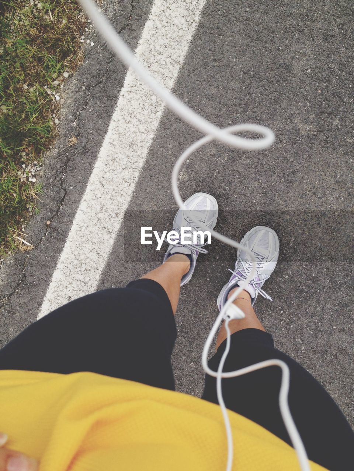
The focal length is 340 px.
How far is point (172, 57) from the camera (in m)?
0.823
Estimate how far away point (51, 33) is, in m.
0.828
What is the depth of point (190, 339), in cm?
87.6
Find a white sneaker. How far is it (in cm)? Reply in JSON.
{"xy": [183, 220], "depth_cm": 88.0}
